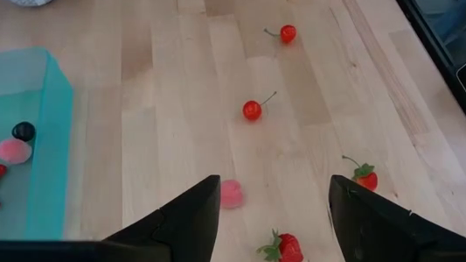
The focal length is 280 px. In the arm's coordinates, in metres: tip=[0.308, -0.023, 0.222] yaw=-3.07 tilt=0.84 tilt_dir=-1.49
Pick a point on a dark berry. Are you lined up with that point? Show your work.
Dark berry: pixel (24, 131)
Spot straight below the gripper: (264, 255)
Offset right in the image ≈ -0.306 m
Offset up in the image ≈ 0.146 m
Image right, in the arm's axes = (cos(yaw), sin(yaw)) = (cos(-3.07), sin(-3.07)) = (-0.997, -0.072)
Image up, in the arm's axes = (-sin(yaw), cos(yaw)) = (0.072, -0.997)
Move = offset right × image right + offset up × image up = -0.306 × (-0.997, -0.072) + 0.146 × (0.072, -0.997) = (0.316, -0.124) m
Goal = tip + move = (0.308, -0.023) + (0.316, -0.124) = (0.624, -0.147) m
Distance to move = √(0.316² + (-0.124)²) = 0.339 m
Lined up (within 0.02 m)? 0.339 ≥ 0.02, so no
